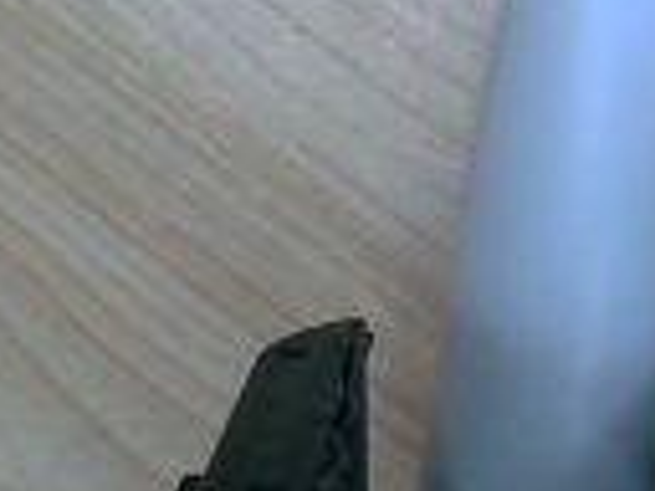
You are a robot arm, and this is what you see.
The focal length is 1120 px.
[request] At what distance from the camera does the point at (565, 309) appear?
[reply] 8.9 cm.
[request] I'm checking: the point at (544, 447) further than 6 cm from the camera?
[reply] Yes.
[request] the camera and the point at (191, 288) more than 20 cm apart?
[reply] No.
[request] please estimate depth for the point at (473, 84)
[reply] 12.5 cm.
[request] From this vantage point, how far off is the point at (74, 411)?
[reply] 13.3 cm.
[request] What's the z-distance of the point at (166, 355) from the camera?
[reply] 13.1 cm.
